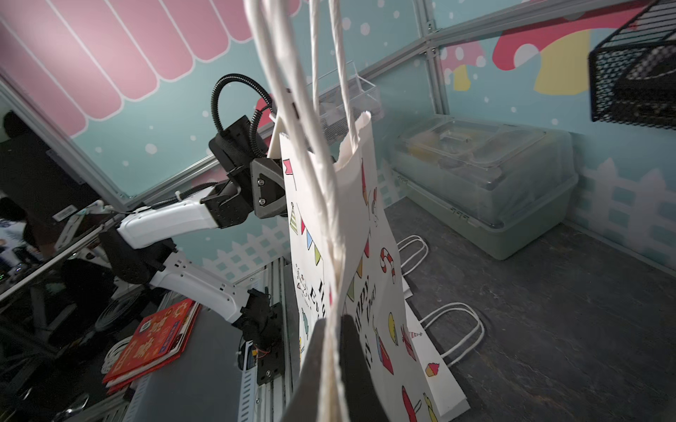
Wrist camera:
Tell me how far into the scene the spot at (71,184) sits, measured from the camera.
725 mm
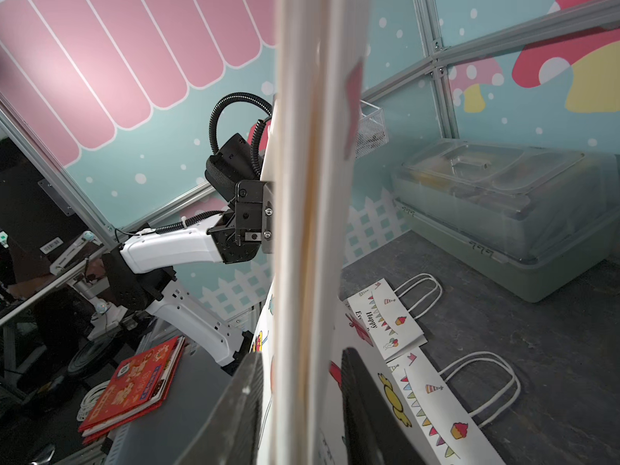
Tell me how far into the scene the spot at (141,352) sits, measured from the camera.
986 mm
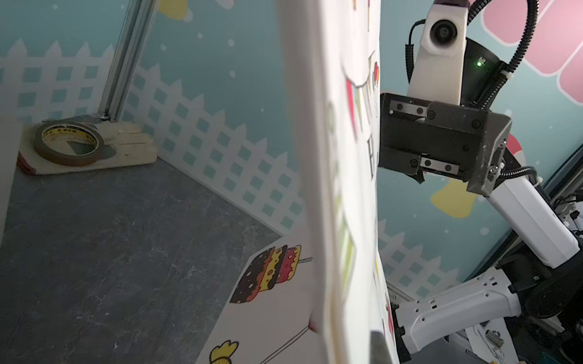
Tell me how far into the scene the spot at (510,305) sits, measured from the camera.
423 mm
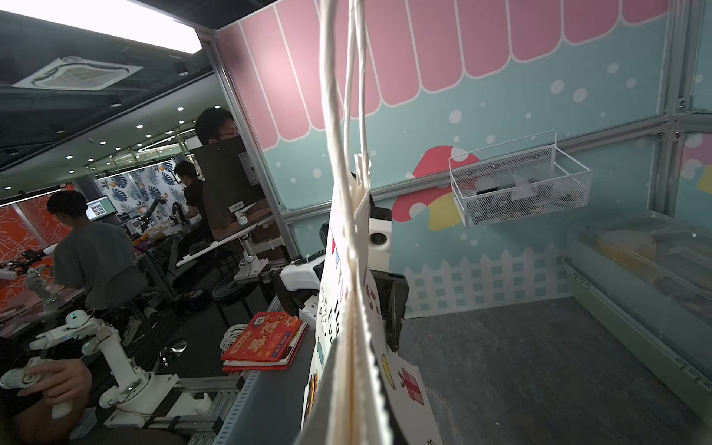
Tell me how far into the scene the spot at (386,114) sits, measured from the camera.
677 mm
